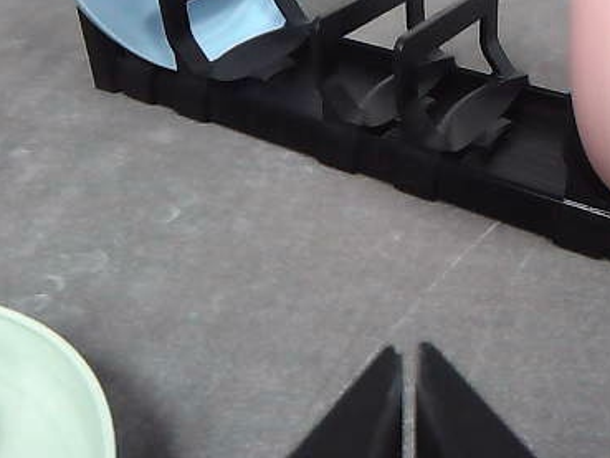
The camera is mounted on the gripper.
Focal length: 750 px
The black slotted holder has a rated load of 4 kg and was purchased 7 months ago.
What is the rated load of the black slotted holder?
The rated load of the black slotted holder is 4 kg.
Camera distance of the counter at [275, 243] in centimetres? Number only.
34.9
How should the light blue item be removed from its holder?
It should be gripped gently by its rim and lifted straight out of the slot.
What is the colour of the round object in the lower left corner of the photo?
It is pale green.
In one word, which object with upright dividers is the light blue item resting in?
Rack
